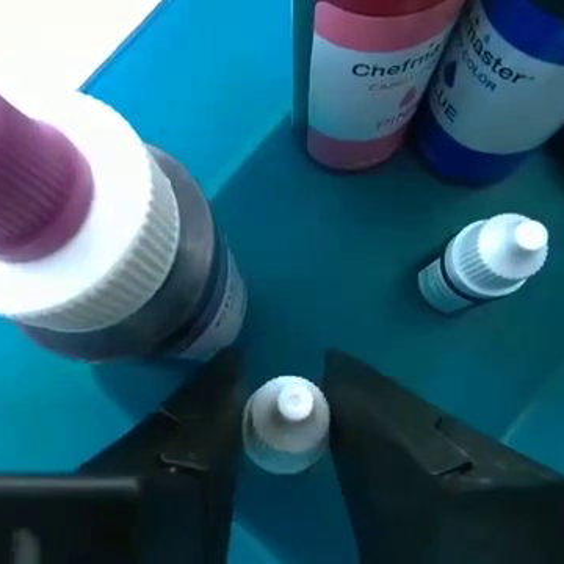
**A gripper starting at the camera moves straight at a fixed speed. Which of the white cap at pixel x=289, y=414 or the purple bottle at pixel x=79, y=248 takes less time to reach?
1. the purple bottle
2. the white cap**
1. the purple bottle

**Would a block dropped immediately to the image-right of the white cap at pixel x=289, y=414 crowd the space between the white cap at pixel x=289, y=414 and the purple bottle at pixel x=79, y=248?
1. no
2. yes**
1. no

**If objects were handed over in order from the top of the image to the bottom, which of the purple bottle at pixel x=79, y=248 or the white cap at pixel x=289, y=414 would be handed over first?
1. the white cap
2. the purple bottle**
2. the purple bottle

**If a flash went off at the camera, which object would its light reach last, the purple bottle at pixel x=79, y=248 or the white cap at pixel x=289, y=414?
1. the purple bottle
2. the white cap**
2. the white cap

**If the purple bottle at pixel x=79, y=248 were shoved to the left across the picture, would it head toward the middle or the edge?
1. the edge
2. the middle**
1. the edge

